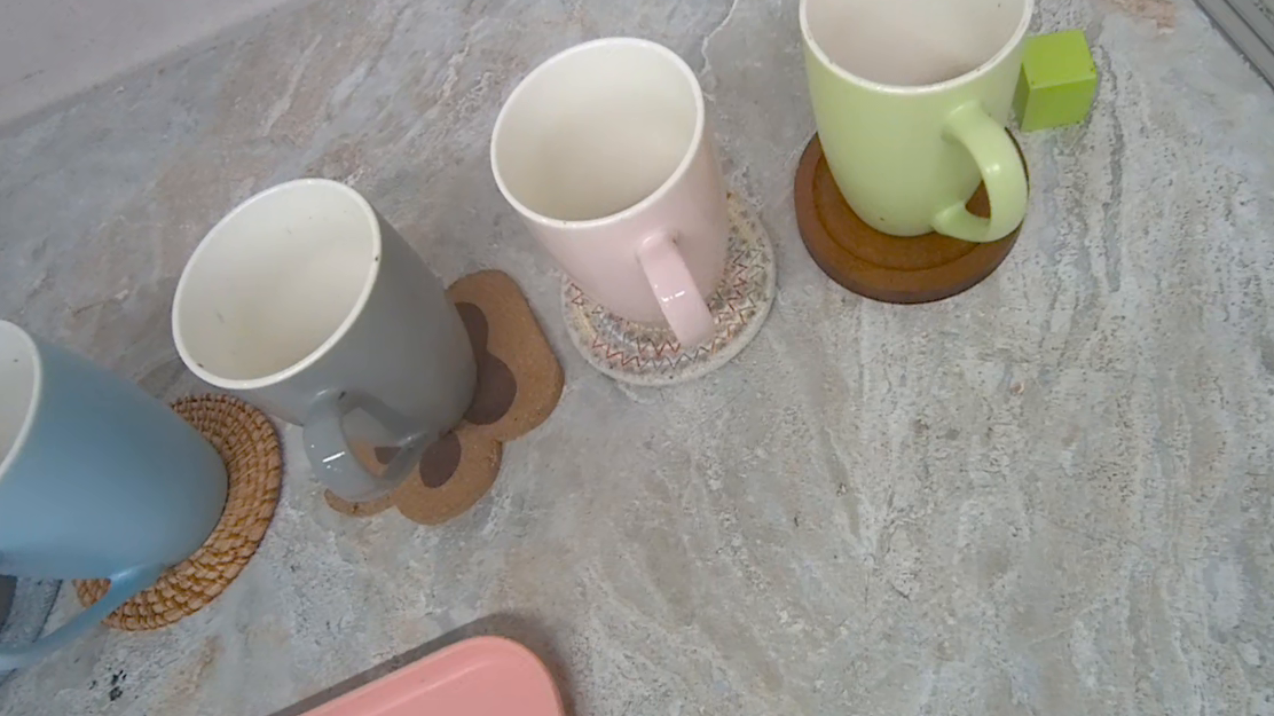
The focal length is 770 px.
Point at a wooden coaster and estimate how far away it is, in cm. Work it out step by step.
Pixel: (889, 268)
Edge pixels: (794, 197), (981, 280)
Apparent size = √((981 - 794)² + (280 - 197)²) = 205 px
Real size ≈ 9.6 cm
Depth = focal length · real size / apparent size = 770 · 9.6 / 205 = 36.1 cm
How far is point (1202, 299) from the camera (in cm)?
33.2
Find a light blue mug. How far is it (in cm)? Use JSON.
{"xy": [10, 464], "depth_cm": 26.7}
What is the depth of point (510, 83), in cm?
45.7
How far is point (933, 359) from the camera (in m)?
0.342
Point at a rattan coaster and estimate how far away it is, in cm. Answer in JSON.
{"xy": [240, 431], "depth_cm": 38.3}
